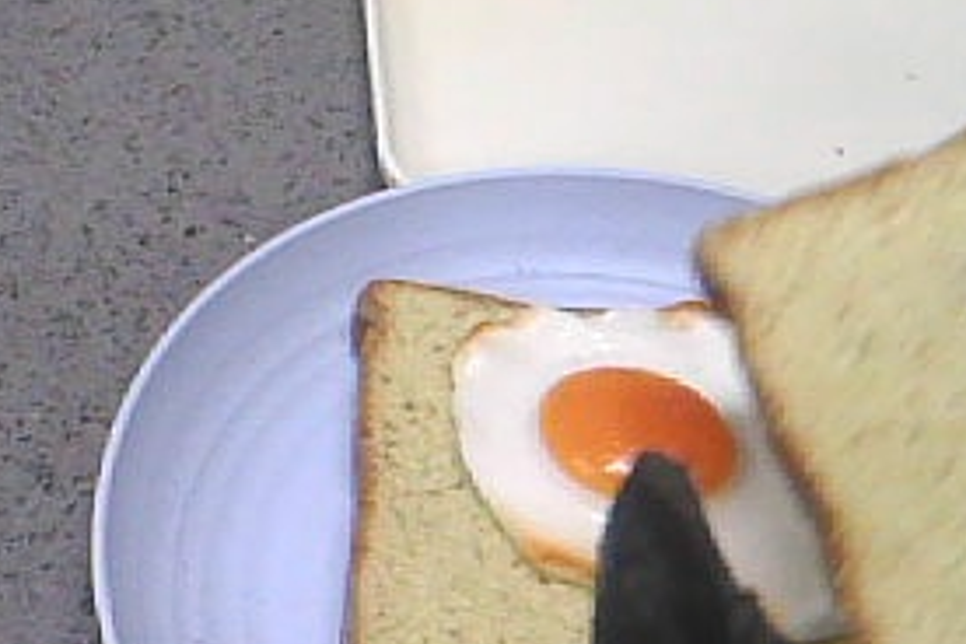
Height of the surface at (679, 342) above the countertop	3 cm
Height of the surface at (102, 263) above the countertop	0 cm
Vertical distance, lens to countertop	31 cm
